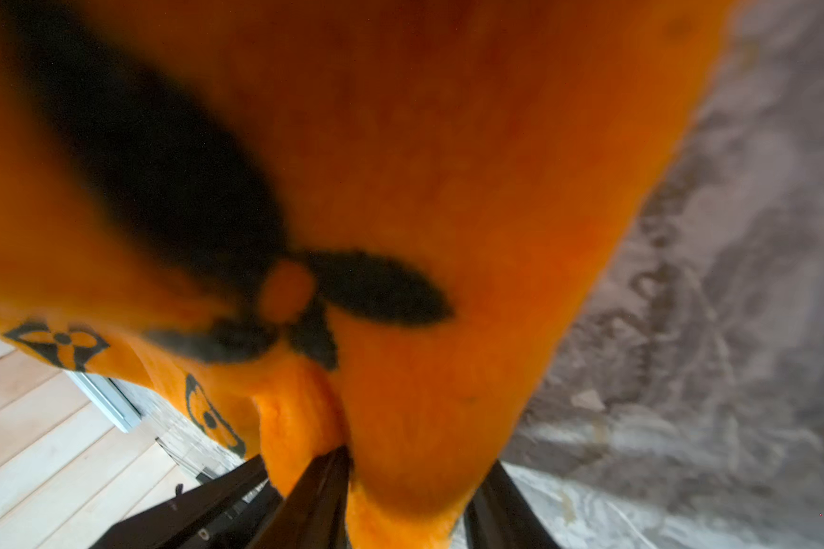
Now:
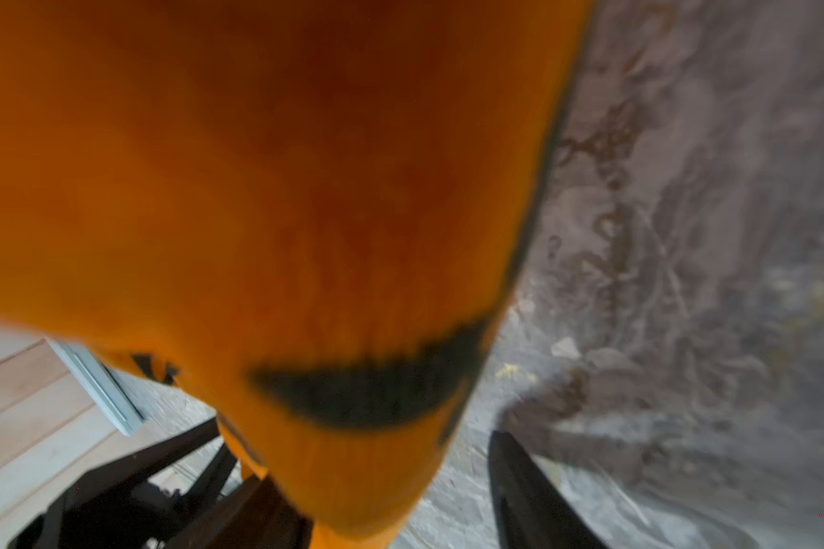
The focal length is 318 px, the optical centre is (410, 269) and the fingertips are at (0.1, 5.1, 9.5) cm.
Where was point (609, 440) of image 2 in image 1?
[631, 489]
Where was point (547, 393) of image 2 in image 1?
[564, 439]
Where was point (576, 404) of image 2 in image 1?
[596, 452]
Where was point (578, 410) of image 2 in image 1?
[598, 458]
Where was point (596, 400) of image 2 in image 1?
[619, 451]
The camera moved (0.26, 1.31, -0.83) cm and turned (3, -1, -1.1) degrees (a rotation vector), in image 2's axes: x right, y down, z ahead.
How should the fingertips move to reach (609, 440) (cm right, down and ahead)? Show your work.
Same point in image 1: (631, 489)
Lens distortion: small
Without the rotation = (631, 489) rotated by (-3, 1, 1.1) degrees = (644, 522)
Shift in y = 522 - 440 = 82 px
Pixels from centre = 522 - 269 = 253 px
Depth = (focal length × move down - pixels from centre × move ahead) / shift = (318 × 1.31 - 253 × (-0.83)) / 82 = (416.58 - (-209.99)) / 82 = 626.57 / 82 = 7.6 cm
Right of the camera ≈ 4.8 cm
Down from the camera ≈ 3.9 cm
Offset = (right, down, depth) - fingertips = (4.8, 3.9, 7.6) - (0.1, 5.1, 9.5) = (4.7, -1.2, -1.9) cm
Between the fingers? no
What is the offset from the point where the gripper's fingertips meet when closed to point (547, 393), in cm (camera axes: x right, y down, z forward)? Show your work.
Same point in image 1: (564, 439)
Lens distortion: small
Without the rotation = (564, 439) rotated by (-3, 1, 1.1) degrees = (572, 466)
Shift in y = 466 - 393 = 73 px
Pixels from centre = 466 - 269 = 197 px
Depth = (focal length × move down - pixels from centre × move ahead) / shift = (318 × 1.31 - 197 × (-0.83)) / 73 = (416.58 - (-163.51)) / 73 = 580.09 / 73 = 7.9 cm
Right of the camera ≈ 3.4 cm
Down from the camera ≈ 2.9 cm
Offset = (right, down, depth) - fingertips = (3.4, 2.9, 7.9) - (0.1, 5.1, 9.5) = (3.3, -2.2, -1.6) cm
Between the fingers? no
